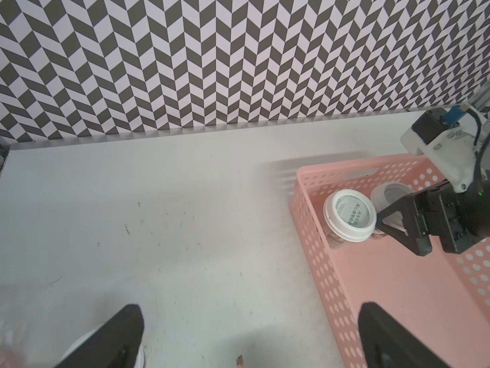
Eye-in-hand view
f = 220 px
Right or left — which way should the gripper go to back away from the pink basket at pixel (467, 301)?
Left.
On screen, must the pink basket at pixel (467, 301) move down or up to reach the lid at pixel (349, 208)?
Up.
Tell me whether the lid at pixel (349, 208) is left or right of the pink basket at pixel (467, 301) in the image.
Left.
